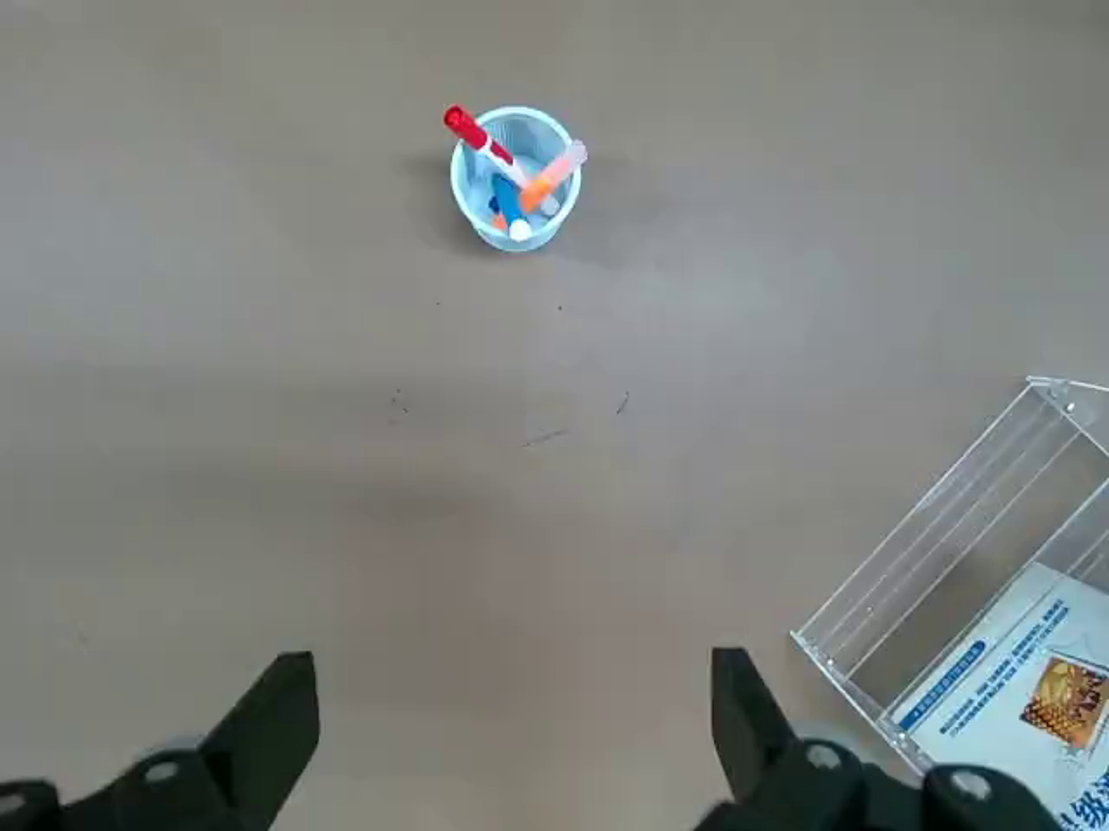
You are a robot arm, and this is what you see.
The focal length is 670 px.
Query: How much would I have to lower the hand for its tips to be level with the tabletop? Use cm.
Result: 43.2
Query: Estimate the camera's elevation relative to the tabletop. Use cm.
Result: 58.0
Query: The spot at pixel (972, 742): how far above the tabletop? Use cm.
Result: 14.3
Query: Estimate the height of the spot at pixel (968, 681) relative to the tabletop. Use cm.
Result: 11.2
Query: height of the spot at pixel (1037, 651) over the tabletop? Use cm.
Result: 13.3
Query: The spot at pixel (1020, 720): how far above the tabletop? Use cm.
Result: 15.5
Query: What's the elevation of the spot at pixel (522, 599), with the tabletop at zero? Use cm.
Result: 0.0
